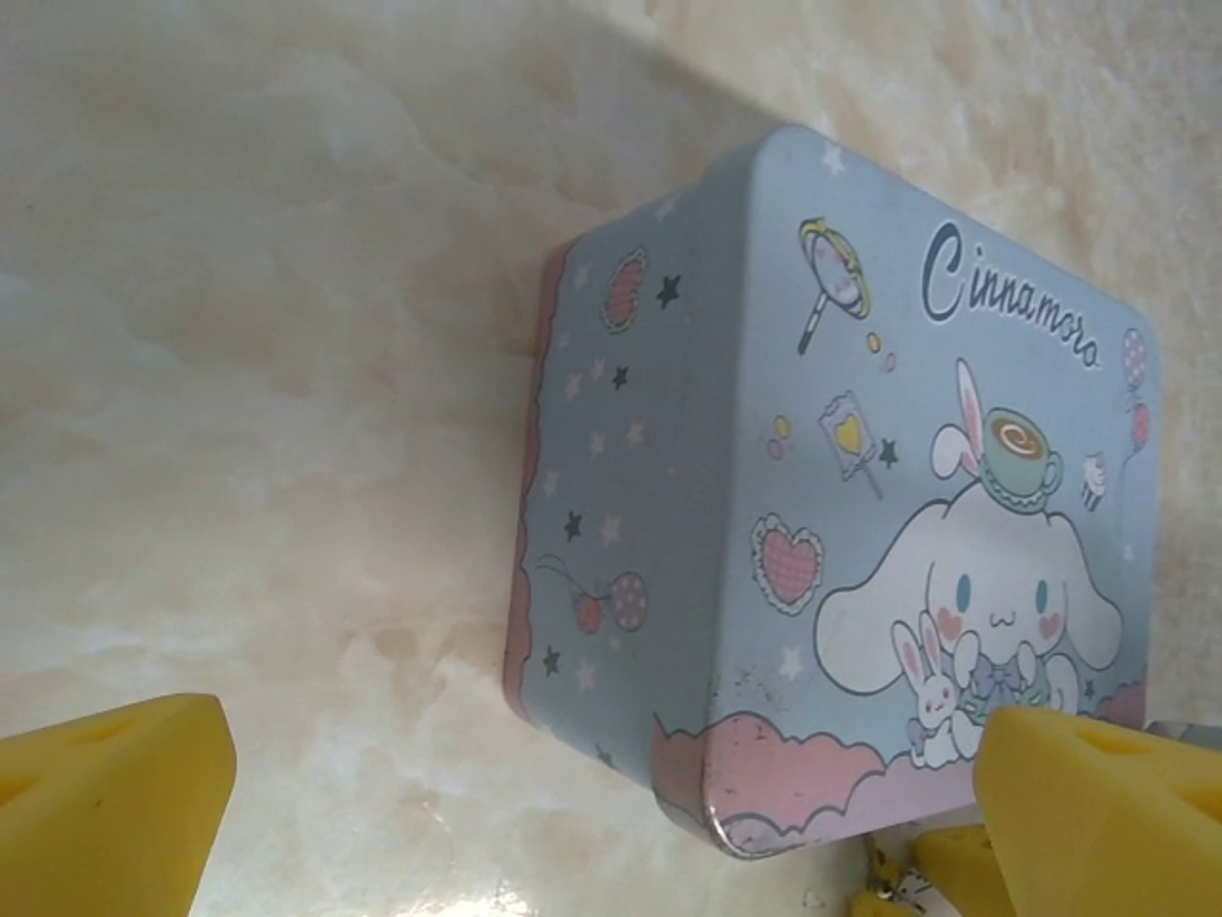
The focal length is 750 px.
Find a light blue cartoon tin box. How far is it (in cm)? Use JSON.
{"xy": [842, 438], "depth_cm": 13.9}
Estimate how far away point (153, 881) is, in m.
0.080
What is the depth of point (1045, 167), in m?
0.340
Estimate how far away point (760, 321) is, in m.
0.127
